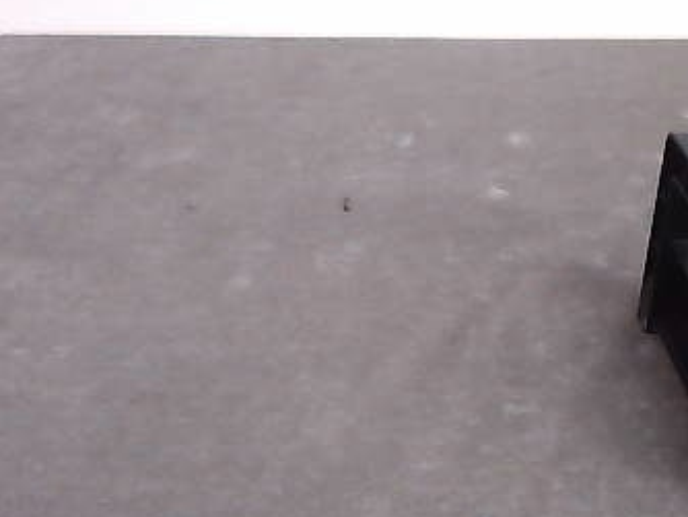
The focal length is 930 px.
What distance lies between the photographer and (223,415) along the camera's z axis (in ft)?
1.093

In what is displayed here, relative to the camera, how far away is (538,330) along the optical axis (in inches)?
14.48

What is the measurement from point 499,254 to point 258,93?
10.11 inches

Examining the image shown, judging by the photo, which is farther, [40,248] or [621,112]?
[621,112]

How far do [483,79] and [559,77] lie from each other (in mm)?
52

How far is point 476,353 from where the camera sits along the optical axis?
35.7cm

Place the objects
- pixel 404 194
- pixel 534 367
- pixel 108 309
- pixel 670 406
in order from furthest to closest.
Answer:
pixel 404 194, pixel 108 309, pixel 534 367, pixel 670 406

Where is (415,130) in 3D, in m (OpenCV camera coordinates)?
(0.042, -0.076, 0.560)

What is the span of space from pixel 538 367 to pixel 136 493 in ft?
0.490

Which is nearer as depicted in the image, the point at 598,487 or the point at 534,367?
the point at 598,487

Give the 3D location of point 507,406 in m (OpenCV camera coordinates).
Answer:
(0.058, 0.053, 0.327)

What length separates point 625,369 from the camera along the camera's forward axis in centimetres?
34.2

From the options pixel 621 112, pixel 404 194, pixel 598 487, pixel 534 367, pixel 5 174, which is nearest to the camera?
pixel 598 487

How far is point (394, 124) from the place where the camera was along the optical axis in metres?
0.568

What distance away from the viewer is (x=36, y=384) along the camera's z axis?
356 millimetres

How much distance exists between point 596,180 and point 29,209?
28.6cm

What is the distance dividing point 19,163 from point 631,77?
0.385 metres

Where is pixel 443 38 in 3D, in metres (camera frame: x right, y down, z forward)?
(0.076, -0.166, 0.716)

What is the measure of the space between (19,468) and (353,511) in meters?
0.111

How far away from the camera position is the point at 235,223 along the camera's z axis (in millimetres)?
461

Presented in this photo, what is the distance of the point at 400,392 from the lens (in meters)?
0.338

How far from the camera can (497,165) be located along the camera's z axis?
510 millimetres

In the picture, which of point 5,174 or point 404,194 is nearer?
point 404,194
